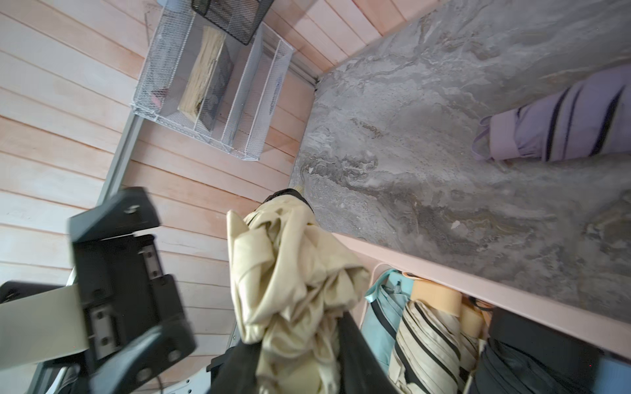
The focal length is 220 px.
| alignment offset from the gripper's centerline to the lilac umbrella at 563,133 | 24.6cm right, 4.3cm up |
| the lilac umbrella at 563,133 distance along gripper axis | 15.1cm |
